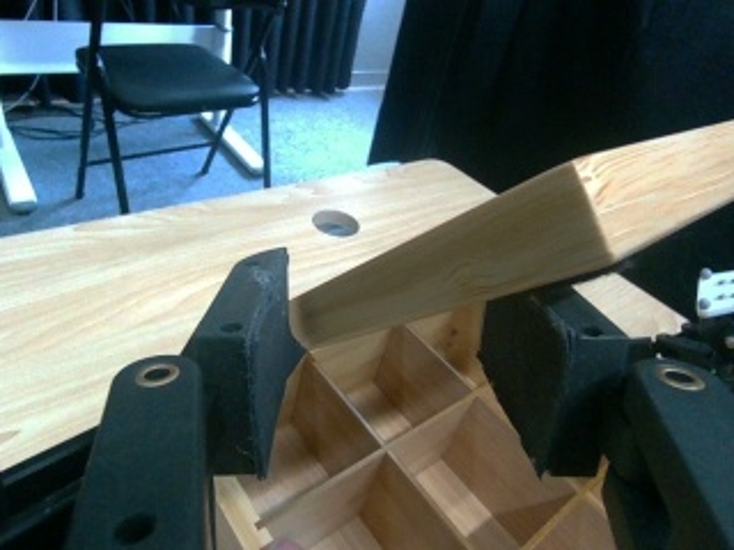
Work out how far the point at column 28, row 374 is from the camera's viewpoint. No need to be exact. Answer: Maybe 30 cm.
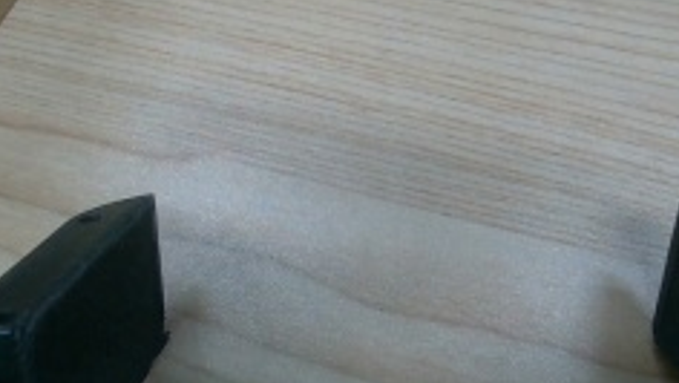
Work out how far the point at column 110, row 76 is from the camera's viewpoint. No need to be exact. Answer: Maybe 13 cm.
